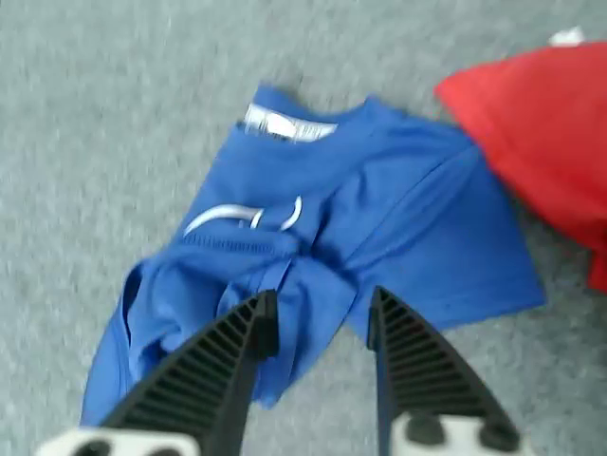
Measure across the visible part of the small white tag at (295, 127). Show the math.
Real span ≈ 5.6 cm
Endpoints: (246, 115), (327, 135)
Span in pixels = √((327 − 246)² + (135 − 115)²) = 83 px
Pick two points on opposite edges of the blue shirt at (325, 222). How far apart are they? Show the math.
Real span ≈ 24.0 cm
Endpoints: (118, 301), (485, 163)
Span in pixels = √((485 − 118)² + (301 − 163)²) = 392 px
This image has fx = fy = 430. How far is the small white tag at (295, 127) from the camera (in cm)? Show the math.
Depth = focal length × real span / span in pixels = 430 × 5.6 / 83 = 29.0 cm
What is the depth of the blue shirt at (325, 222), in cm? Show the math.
Depth = focal length × real span / span in pixels = 430 × 24.0 / 392 = 26.3 cm
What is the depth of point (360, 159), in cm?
27.2
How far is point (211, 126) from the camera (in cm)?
32.2
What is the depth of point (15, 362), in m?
0.330
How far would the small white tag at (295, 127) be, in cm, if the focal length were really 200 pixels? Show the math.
Depth = focal length × real span / span in pixels = 200 × 5.6 / 83 = 13.5 cm
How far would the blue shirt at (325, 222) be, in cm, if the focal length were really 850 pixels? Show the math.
Depth = focal length × real span / span in pixels = 850 × 24.0 / 392 = 52.0 cm
